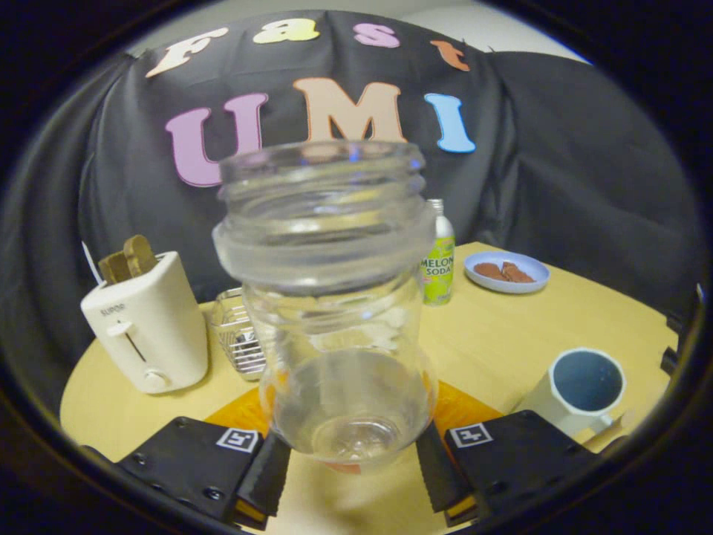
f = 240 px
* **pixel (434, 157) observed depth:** 700 mm
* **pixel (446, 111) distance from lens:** 654 mm
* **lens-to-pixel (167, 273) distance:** 208 mm
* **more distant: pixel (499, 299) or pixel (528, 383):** pixel (499, 299)
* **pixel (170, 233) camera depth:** 498 mm
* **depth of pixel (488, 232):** 845 mm
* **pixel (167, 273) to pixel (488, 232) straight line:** 977 mm
